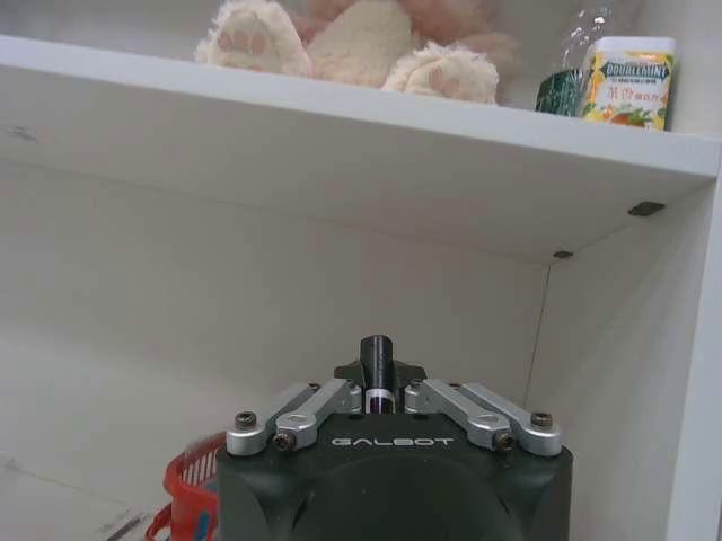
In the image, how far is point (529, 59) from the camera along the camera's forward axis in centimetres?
45.1

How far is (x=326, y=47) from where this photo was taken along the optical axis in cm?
34.6

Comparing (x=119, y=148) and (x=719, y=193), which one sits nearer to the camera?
(x=719, y=193)

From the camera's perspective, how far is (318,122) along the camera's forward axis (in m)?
0.228

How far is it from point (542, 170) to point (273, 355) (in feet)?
1.042

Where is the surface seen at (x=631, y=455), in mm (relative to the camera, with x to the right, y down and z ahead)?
(134, 89, 212)

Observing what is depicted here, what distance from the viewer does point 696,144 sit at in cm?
19.3

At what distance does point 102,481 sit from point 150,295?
7.77 inches

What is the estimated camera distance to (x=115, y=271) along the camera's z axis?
483 millimetres

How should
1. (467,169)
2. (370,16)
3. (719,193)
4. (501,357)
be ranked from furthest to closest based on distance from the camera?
(501,357) > (370,16) > (467,169) > (719,193)

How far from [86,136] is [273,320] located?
0.754 ft

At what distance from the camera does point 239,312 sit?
18.06 inches

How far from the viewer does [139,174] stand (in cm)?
43.8

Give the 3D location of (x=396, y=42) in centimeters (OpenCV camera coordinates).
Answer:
(3.3, -18.5, 35.1)

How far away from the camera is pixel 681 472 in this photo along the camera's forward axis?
0.581ft

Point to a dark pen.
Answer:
(375, 365)

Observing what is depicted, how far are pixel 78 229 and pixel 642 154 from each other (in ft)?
1.754

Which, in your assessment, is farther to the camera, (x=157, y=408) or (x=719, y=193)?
(x=157, y=408)
